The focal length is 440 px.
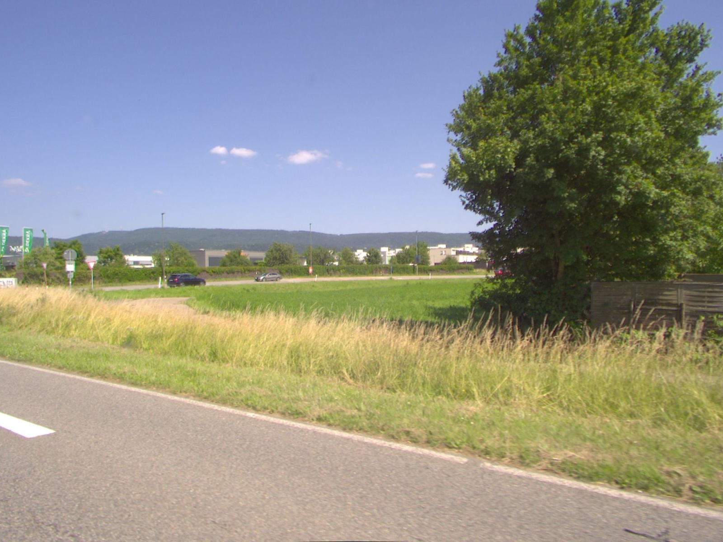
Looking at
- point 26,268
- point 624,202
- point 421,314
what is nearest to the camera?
point 624,202

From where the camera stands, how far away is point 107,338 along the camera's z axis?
10.7m

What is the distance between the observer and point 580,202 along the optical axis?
9.97 meters

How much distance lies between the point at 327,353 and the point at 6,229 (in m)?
86.2

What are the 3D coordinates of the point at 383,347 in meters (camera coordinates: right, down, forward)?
(0.36, 1.20, 7.22)

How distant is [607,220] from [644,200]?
258 cm

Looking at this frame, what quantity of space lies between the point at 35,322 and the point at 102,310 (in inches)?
87.5

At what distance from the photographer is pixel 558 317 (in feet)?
40.0

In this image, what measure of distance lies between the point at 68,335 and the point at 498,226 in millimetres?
11847

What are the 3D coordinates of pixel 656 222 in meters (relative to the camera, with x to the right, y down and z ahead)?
(6.49, -1.02, 9.94)

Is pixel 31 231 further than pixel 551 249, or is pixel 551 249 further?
pixel 31 231

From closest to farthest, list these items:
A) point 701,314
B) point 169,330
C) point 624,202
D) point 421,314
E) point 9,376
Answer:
point 9,376 < point 624,202 < point 169,330 < point 701,314 < point 421,314

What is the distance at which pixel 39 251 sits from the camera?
59487 mm

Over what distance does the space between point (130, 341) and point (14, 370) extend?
2920mm

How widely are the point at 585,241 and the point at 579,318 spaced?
86.0 inches

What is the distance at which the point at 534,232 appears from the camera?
11192 millimetres

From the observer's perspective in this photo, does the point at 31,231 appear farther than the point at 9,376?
Yes

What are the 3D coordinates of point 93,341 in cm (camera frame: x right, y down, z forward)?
(-658, 167, 1071)

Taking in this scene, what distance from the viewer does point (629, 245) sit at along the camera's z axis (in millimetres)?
10885

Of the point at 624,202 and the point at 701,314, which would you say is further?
the point at 701,314

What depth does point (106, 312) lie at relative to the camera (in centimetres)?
1348

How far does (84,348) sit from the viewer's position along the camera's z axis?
366 inches

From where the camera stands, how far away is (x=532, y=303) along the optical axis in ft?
40.6
